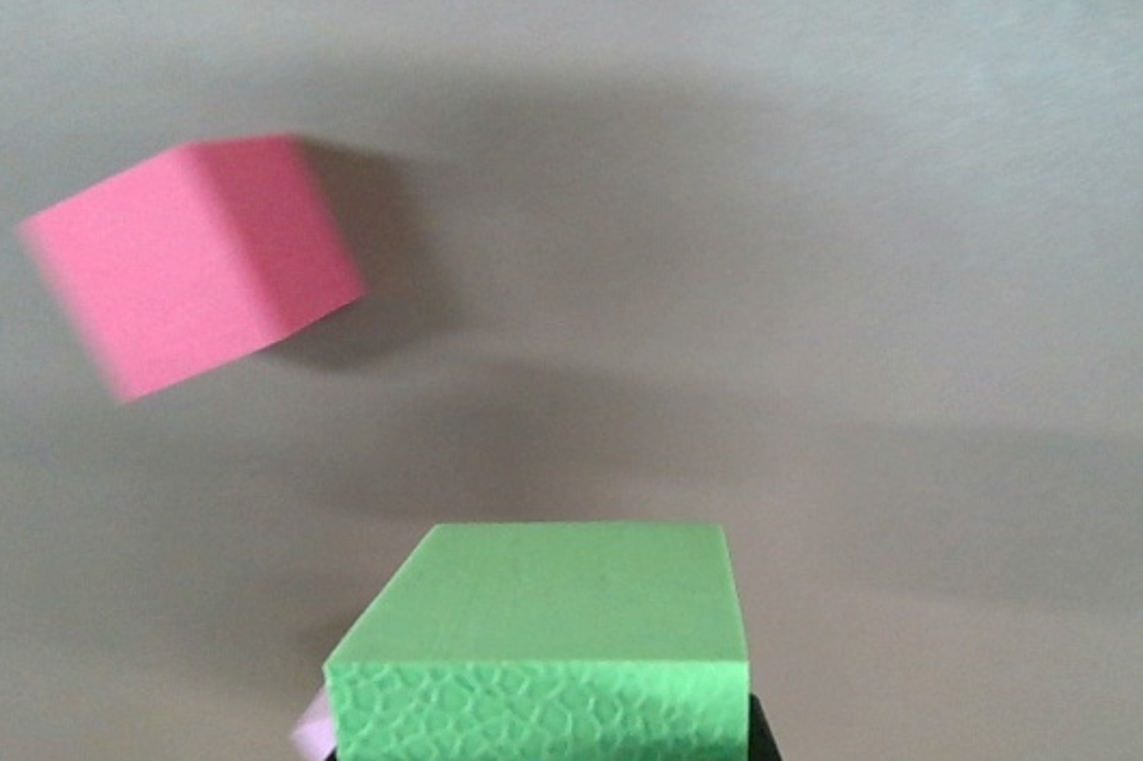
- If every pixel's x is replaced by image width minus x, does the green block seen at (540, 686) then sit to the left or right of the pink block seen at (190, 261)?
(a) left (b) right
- (a) left
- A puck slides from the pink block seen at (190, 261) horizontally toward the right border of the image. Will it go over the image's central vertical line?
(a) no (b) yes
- (b) yes
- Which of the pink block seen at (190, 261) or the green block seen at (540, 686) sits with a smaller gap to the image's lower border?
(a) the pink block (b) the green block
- (b) the green block
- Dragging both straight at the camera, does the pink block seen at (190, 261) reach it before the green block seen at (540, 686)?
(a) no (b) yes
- (a) no
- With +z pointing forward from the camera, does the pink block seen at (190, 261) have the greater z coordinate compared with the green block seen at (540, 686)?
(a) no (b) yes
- (b) yes
